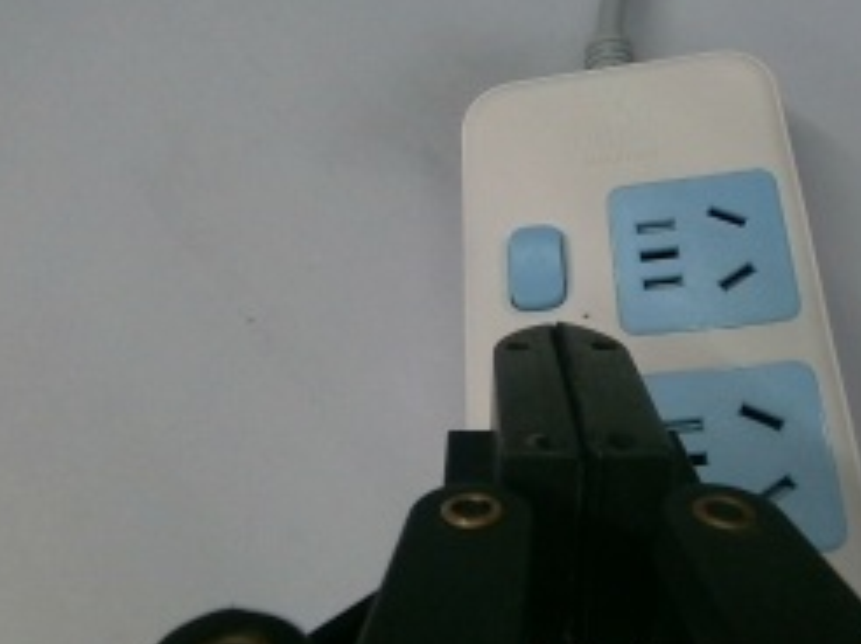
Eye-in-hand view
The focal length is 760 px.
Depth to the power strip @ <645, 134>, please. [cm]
about 16.4 centimetres
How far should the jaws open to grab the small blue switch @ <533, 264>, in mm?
about 11 millimetres
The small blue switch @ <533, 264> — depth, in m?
about 0.157 metres
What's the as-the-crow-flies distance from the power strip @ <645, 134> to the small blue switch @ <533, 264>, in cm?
about 3.9 centimetres
